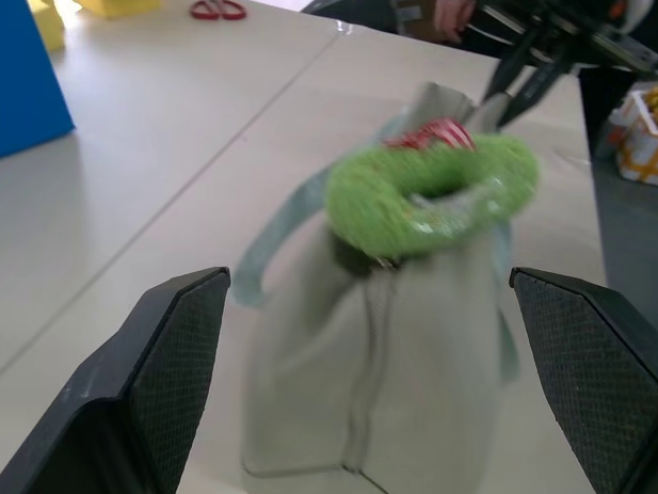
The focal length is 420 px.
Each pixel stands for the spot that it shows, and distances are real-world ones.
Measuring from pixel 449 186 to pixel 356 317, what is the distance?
59 mm

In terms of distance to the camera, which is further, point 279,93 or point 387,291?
point 279,93

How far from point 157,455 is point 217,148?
1.353ft

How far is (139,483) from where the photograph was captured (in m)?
0.06

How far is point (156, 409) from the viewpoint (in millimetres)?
64

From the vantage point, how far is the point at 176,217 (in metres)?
0.37

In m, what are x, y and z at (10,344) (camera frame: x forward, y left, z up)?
(0.277, 0.212, -0.065)

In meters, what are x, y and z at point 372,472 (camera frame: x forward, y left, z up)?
(0.158, -0.017, -0.086)

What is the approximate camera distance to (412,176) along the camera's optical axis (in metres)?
0.15

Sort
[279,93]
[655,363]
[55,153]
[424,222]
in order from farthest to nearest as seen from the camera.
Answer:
[279,93]
[55,153]
[424,222]
[655,363]

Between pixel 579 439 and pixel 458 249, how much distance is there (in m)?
0.08

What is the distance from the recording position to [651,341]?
2.52 inches

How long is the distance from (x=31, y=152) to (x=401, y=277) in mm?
441

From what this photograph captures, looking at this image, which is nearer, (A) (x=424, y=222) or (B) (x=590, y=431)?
(B) (x=590, y=431)

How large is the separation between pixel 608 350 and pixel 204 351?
0.238 feet

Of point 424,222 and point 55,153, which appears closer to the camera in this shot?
point 424,222

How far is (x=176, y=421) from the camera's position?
7.0 centimetres

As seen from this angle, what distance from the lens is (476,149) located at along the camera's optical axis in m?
0.15

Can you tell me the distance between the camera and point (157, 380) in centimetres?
6.5

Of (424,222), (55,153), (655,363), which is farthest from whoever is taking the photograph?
(55,153)

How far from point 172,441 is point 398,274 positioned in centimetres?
9.2

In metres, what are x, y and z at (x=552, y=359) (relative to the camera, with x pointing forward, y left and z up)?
(0.084, -0.046, -0.023)

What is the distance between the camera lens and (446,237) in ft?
0.44
